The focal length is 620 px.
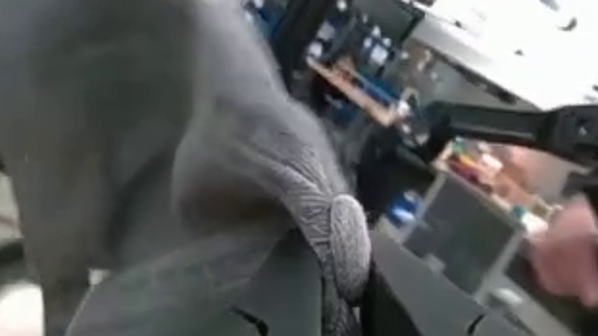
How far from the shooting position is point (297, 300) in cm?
7.8

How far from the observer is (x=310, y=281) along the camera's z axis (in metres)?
0.084

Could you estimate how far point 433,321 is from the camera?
7.3 centimetres

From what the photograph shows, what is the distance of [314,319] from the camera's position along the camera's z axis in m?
0.073

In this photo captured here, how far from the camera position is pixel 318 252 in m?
0.095

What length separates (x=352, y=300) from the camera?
9.5 cm

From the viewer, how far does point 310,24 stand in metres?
0.646
